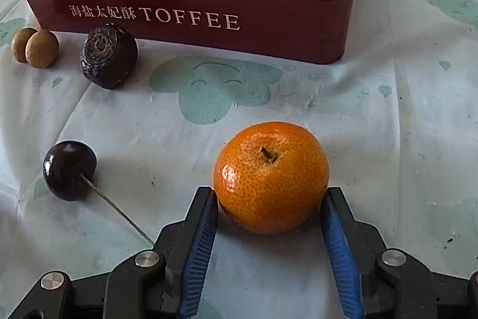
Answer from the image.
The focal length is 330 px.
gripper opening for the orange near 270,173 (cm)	3.8
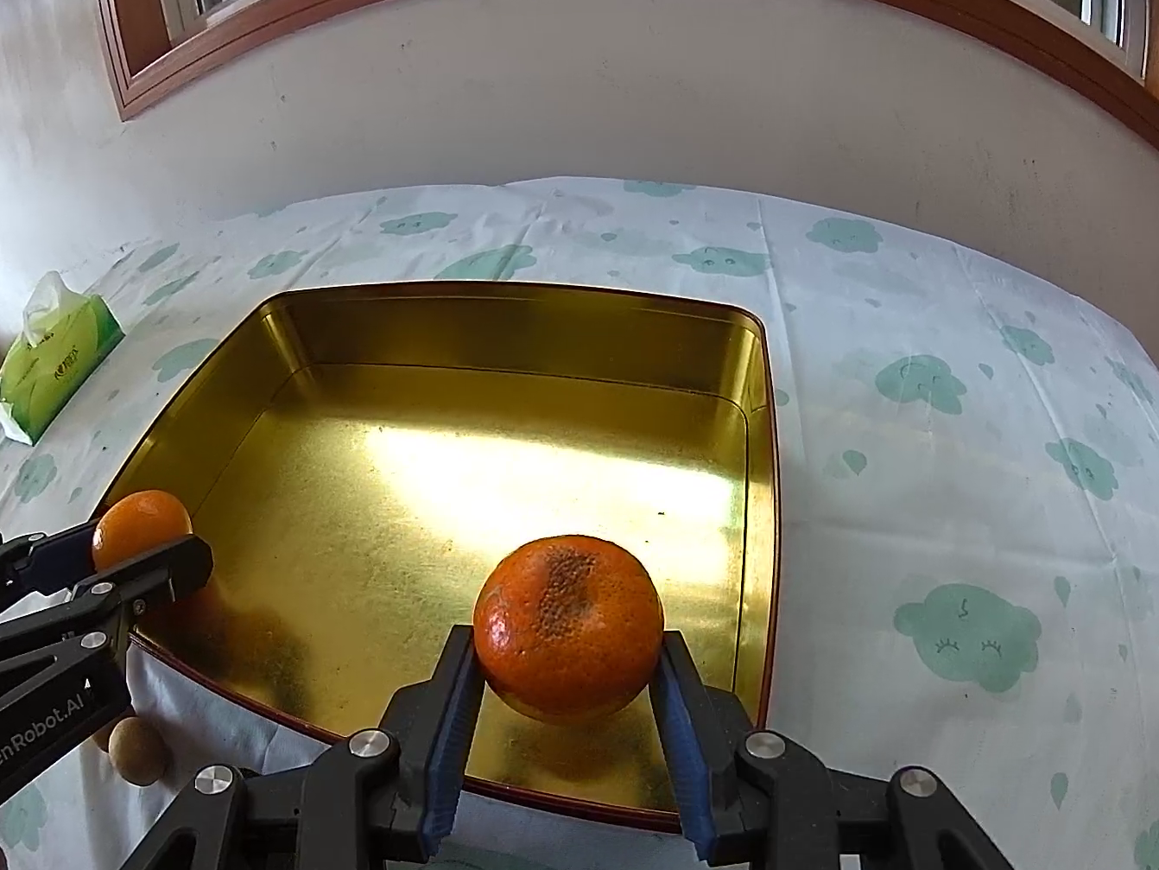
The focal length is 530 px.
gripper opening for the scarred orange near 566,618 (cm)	3.8
